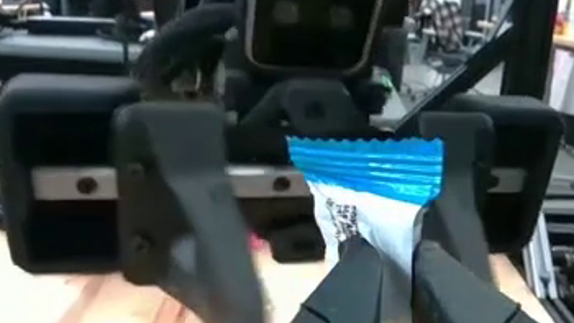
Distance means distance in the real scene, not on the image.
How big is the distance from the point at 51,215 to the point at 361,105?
108 mm

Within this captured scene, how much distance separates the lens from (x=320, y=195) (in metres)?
0.108

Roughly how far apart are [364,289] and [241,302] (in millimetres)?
41

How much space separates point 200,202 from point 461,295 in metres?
0.079

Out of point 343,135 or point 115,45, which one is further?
point 115,45

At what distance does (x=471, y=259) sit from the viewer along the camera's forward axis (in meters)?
0.129

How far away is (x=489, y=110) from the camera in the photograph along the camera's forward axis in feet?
0.590

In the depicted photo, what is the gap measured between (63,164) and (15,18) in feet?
3.434

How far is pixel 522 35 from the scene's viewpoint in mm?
501

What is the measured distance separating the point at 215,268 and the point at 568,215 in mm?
607

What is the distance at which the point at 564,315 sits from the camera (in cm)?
43.4

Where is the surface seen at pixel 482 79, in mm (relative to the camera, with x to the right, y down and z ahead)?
(206, -86, 539)

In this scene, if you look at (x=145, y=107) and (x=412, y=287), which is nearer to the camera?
(x=412, y=287)

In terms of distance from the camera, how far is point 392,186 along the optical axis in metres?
0.096

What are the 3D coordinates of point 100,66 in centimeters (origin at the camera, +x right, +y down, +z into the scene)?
(-30.7, -15.8, 92.9)

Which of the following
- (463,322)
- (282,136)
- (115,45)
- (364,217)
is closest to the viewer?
(463,322)

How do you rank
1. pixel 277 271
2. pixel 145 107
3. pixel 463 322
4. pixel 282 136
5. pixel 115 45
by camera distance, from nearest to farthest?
pixel 463 322
pixel 145 107
pixel 282 136
pixel 277 271
pixel 115 45

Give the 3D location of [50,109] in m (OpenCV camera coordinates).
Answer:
(-0.065, -0.015, 0.156)

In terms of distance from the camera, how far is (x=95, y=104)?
160 millimetres

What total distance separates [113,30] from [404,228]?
1.062 meters

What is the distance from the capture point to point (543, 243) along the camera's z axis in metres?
0.491

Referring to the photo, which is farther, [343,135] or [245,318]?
[343,135]

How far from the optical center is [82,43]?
978 millimetres
